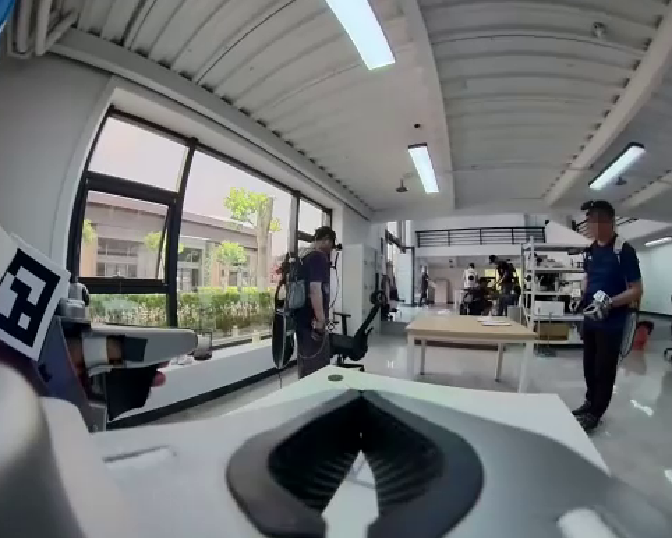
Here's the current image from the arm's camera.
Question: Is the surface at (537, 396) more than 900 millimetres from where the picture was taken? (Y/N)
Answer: N.

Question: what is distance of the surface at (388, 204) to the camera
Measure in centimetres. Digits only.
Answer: 443.4

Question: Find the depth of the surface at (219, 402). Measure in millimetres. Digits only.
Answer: 1733

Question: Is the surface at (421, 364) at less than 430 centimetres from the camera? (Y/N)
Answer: Y.

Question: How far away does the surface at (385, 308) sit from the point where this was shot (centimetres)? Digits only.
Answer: 464.2

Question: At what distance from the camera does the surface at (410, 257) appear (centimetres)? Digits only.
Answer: 515.8

